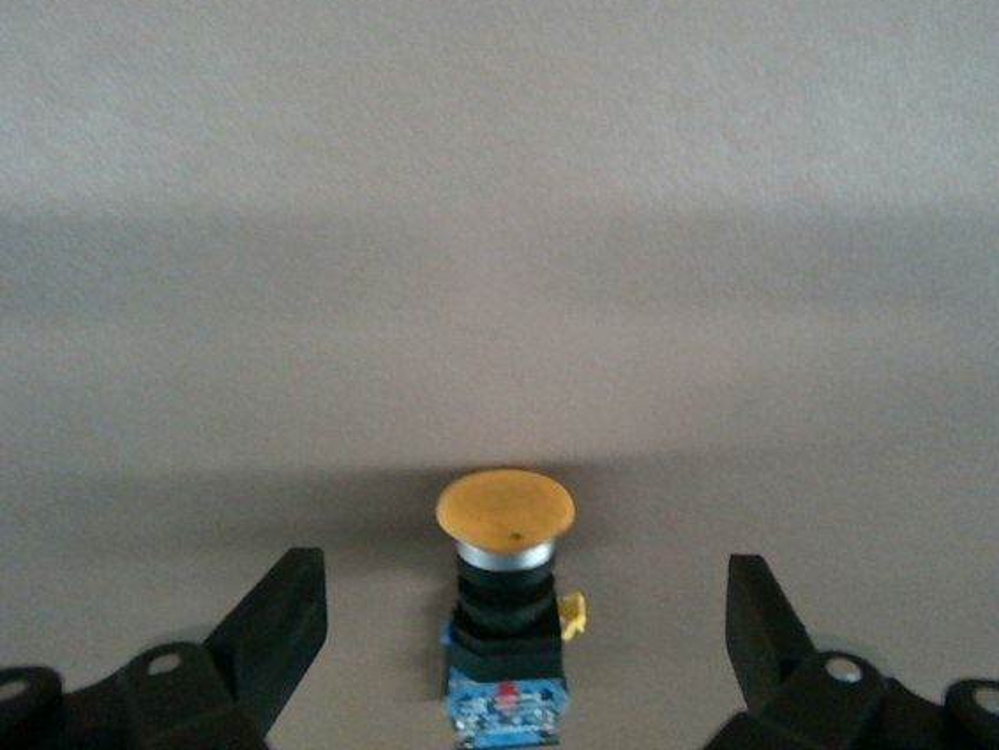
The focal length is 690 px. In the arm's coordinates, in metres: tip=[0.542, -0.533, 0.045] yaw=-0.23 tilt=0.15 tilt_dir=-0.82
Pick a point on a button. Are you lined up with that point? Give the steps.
Button: pixel (505, 600)
Where the gripper would land: (522, 553)
Gap right in the image ~ -0.004 m
Gap up in the image ~ -0.016 m
Image right, in the arm's axes = (cos(yaw), sin(yaw)) = (cos(-0.23), sin(-0.23)) = (0.974, -0.228)
Image up, in the arm's axes = (-sin(yaw), cos(yaw)) = (0.228, 0.974)
Move = gap right * image right + gap up * image up = -0.004 * (0.974, -0.228) + (-0.016) * (0.228, 0.974) = (-0.008, -0.015) m
Goal = tip + move = (0.542, -0.533) + (-0.008, -0.015) = (0.534, -0.548) m
Distance to move = sqrt((-0.008)**2 + (-0.015)**2) = 0.017 m
Lined up (within 0.02 m)? 0.017 < 0.02, so yes
